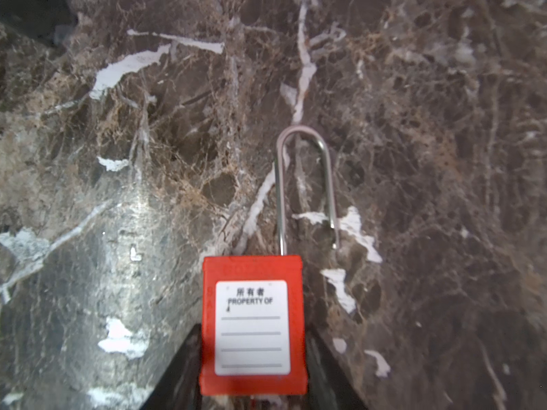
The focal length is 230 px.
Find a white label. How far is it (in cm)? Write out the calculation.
Position in the image: (251, 345)
Edge pixels: (215, 328), (288, 327)
Apparent size = sqrt((288 - 215)^2 + (328 - 327)^2) = 73 px
True size ≈ 2.7 cm
Distance from the camera = focal length * true size / apparent size = 230 * 2.7 / 73 = 8.5 cm
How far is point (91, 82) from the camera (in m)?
0.126
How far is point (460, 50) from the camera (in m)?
0.124
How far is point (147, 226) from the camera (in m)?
0.114
